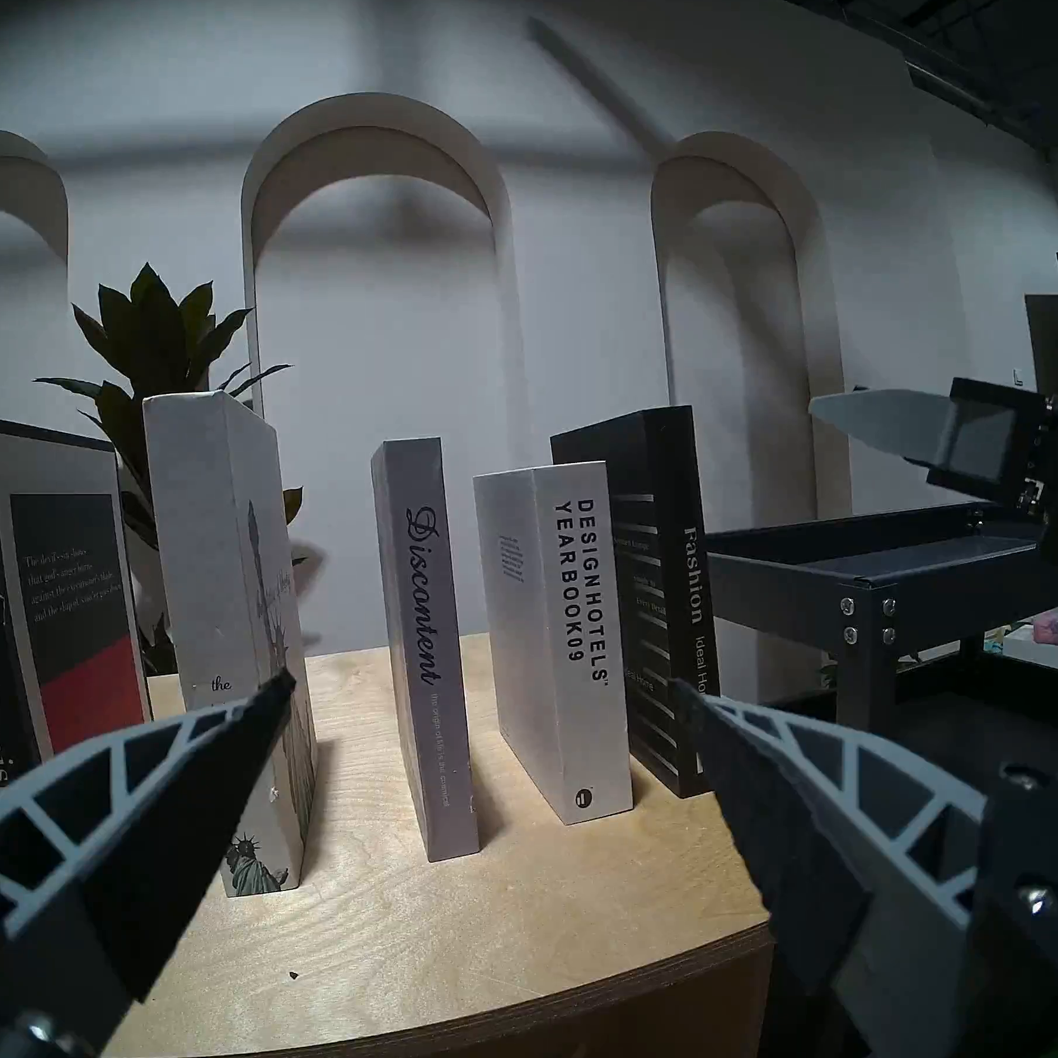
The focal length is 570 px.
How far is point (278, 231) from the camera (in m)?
1.70
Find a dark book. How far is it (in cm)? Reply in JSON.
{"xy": [643, 446], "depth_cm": 36.4}
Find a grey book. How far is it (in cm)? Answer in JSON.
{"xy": [404, 466], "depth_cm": 29.5}
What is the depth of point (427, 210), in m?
1.80
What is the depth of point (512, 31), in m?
1.65
